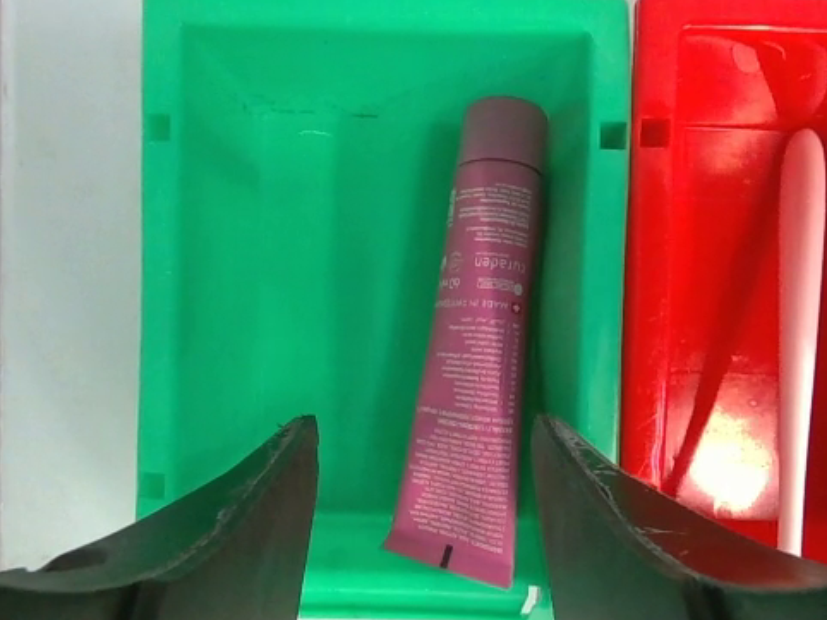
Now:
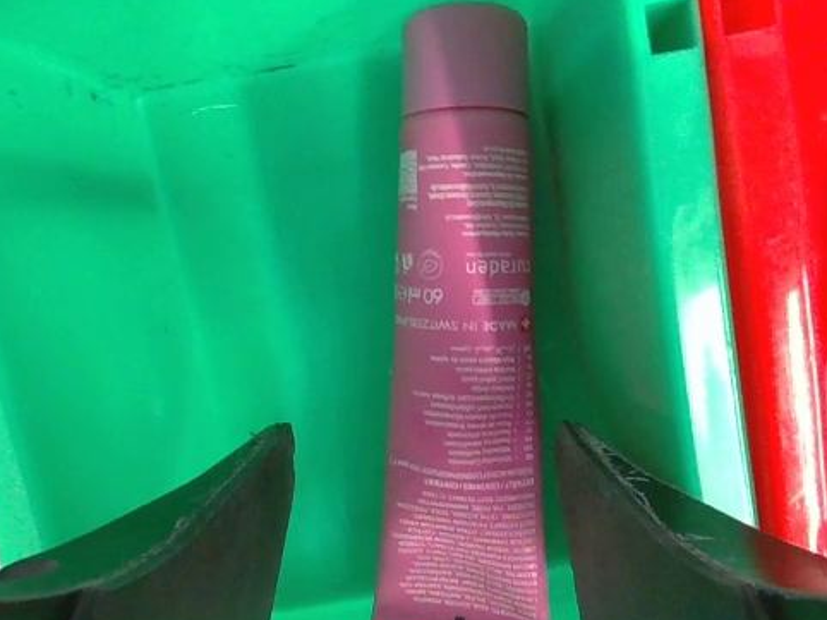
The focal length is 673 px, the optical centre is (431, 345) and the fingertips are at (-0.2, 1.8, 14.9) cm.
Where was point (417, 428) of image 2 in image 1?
[437, 380]
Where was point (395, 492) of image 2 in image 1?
[417, 429]
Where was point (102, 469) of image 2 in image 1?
[213, 348]
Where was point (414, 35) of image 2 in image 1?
[476, 111]
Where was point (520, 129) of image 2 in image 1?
[535, 180]
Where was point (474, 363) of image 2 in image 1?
[474, 330]
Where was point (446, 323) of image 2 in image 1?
[460, 302]
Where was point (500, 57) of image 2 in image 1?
[526, 136]
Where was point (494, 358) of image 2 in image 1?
[488, 327]
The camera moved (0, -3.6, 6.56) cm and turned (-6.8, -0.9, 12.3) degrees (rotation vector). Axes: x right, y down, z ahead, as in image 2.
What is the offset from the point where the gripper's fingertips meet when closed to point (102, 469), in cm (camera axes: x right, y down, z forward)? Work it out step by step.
In image 1: (213, 348)
Lens distortion: small
Without the rotation = (213, 348) rotated by (6.8, 0.9, -12.3) degrees = (221, 314)
Disparity in y = 314 - 469 = -155 px
Pixels from centre = 314 - 345 = -31 px
Depth = (focal length * move down - pixels from centre * move ahead) / disparity = (673 * (-3.6) - (-31) * 6.56) / (-155) = (-2422.8 - (-203.36)) / (-155) = -2219.44 / (-155) = 14.3 cm
Right of the camera = (x - centre x) * depth / focal length = (102 - 431) * 14.3 / 673 = -7.0 cm
Down from the camera = (y - centre y) * depth / focal length = (469 - 345) * 14.3 / 673 = 2.6 cm
Offset = (right, down, depth) - fingertips = (-7.0, 2.6, 14.3) - (-0.2, 1.8, 14.9) = (-6.8, 0.8, -0.6) cm
Between the fingers? no
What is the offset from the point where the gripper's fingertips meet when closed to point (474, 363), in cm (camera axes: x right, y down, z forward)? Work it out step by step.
In image 1: (474, 330)
Lens distortion: small
Without the rotation = (474, 330) rotated by (6.8, 0.9, -12.3) degrees = (472, 240)
Disparity in y = 240 - 363 = -123 px
Pixels from centre = 240 - 345 = -105 px
Depth = (focal length * move down - pixels from centre * move ahead) / disparity = (673 * (-3.6) - (-105) * 6.56) / (-123) = (-2422.8 - (-688.8)) / (-123) = -1734 / (-123) = 14.1 cm
Right of the camera = (x - centre x) * depth / focal length = (474 - 431) * 14.1 / 673 = 0.9 cm
Down from the camera = (y - centre y) * depth / focal length = (363 - 345) * 14.1 / 673 = 0.4 cm
Offset = (right, down, depth) - fingertips = (0.9, 0.4, 14.1) - (-0.2, 1.8, 14.9) = (1.1, -1.4, -0.8) cm
Between the fingers? maybe
